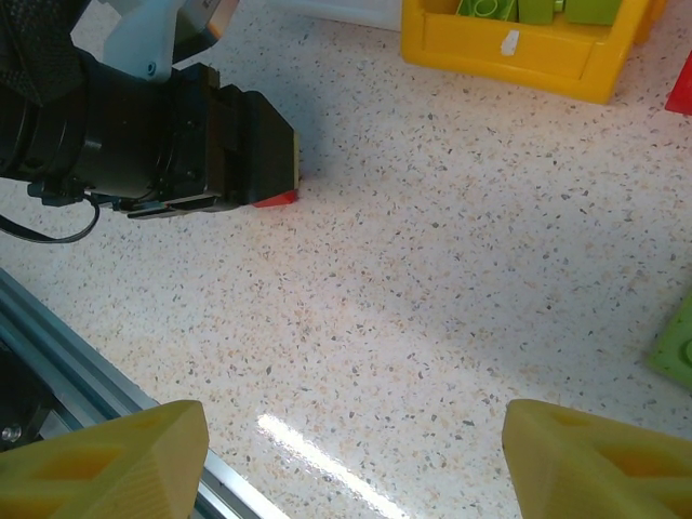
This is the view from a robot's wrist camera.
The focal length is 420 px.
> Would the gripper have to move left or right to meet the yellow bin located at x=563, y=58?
Right for the yellow bin located at x=563, y=58.
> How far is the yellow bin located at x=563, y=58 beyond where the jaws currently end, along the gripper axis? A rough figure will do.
6 in ahead.
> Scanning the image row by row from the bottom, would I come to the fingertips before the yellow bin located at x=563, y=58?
Yes.
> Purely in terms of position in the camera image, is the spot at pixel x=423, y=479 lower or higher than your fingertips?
In the camera image, the spot at pixel x=423, y=479 appears lower than the fingertips.
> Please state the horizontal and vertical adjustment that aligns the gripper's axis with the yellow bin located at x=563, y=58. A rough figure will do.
Move 4 in right and 3 in up.
